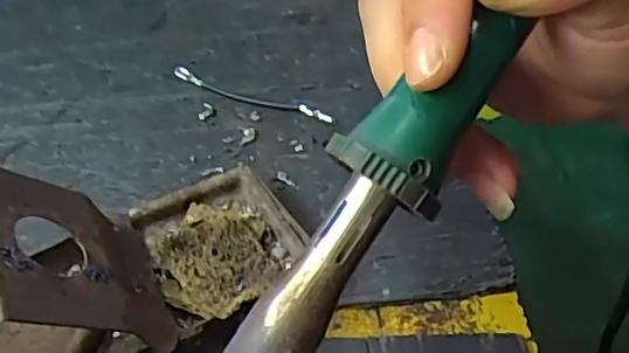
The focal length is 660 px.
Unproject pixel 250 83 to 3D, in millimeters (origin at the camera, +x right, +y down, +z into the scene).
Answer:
(-37, -54, 386)

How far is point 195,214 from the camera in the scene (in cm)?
30.1

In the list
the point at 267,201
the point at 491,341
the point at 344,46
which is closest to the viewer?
the point at 491,341

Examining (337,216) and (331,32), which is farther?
(331,32)

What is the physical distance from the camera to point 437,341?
0.269 m

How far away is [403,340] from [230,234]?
0.085 m

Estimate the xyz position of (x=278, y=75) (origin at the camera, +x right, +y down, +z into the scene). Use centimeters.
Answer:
(-2.1, -6.0, 39.1)

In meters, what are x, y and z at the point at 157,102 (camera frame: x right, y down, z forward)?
(-0.090, -0.042, 0.379)

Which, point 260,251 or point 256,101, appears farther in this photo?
point 256,101

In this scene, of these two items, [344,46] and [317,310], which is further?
[344,46]

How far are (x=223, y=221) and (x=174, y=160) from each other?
76mm

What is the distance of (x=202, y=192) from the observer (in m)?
0.310

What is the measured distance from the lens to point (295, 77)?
0.390m

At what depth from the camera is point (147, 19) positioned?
16.67 inches

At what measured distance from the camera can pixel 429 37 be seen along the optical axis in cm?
15.7

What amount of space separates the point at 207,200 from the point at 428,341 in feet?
0.395

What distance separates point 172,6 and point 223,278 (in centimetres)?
22.4

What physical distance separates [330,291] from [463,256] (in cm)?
14.6

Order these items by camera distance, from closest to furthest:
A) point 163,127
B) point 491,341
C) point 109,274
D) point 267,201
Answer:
point 109,274, point 491,341, point 267,201, point 163,127

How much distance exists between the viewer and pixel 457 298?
28.7cm

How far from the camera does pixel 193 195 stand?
30.8cm

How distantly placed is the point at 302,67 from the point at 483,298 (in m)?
0.179

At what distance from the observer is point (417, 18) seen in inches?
6.28
